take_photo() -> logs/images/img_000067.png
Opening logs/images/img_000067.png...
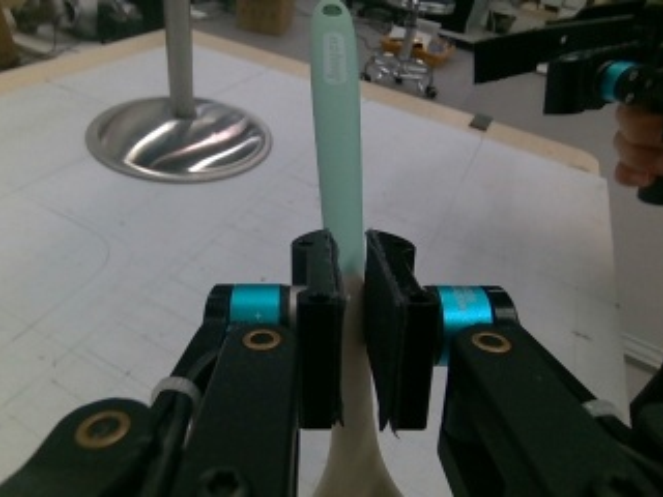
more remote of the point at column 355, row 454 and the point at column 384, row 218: the point at column 384, row 218
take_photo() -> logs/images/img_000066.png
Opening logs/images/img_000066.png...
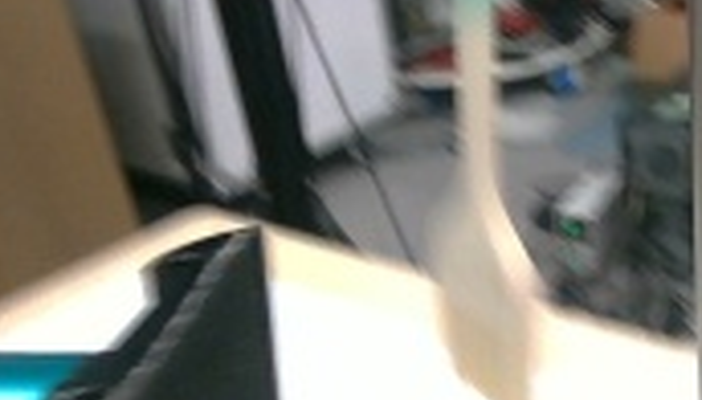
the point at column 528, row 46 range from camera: 310.3 cm
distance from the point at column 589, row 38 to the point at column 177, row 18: 196.6 cm
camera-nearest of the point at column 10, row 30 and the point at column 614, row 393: the point at column 614, row 393
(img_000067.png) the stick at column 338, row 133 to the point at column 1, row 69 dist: 234.5 cm
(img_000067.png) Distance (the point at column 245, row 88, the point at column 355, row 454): 45.0 cm
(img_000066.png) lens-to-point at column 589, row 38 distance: 324.0 cm
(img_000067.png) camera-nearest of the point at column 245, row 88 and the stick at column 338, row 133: the stick at column 338, row 133
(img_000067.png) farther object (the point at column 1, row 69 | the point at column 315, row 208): the point at column 1, row 69
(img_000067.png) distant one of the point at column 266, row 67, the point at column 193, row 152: the point at column 266, row 67
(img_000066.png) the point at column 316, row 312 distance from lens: 67.0 cm
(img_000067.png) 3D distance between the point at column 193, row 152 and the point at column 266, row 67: 23.5 cm
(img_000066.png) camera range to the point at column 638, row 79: 296.0 cm
